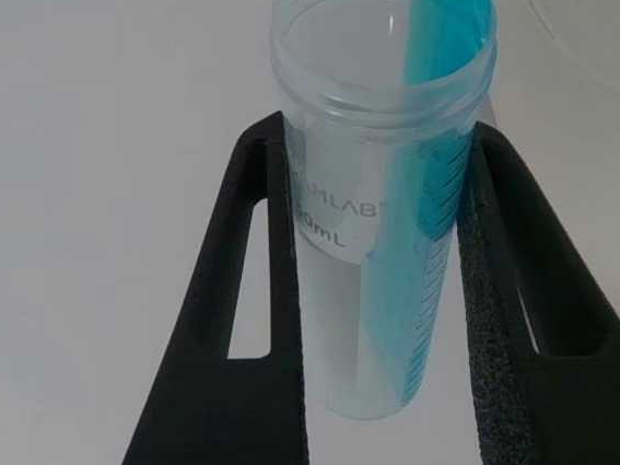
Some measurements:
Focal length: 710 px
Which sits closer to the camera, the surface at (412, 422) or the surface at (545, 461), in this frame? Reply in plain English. The surface at (545, 461), I think.
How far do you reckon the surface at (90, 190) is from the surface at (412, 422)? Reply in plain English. My estimate is 0.203 m.
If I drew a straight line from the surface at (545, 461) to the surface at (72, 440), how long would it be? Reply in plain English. 0.317 m
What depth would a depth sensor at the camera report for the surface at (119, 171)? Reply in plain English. Looks like 0.352 m.
